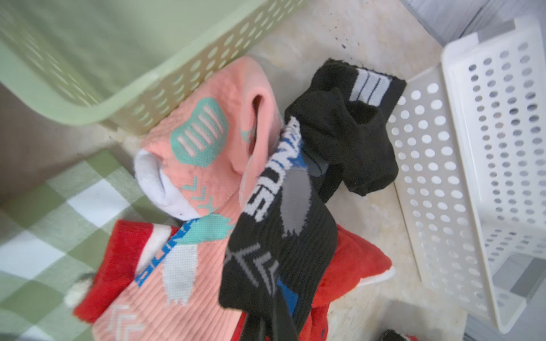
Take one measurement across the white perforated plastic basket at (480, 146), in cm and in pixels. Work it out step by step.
True span ≈ 28.0 cm
Edges: (466, 36), (466, 309)
Span in pixels = 309 - 36 = 273 px
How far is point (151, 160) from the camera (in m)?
0.14
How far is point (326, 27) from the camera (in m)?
0.22
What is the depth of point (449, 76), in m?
0.17
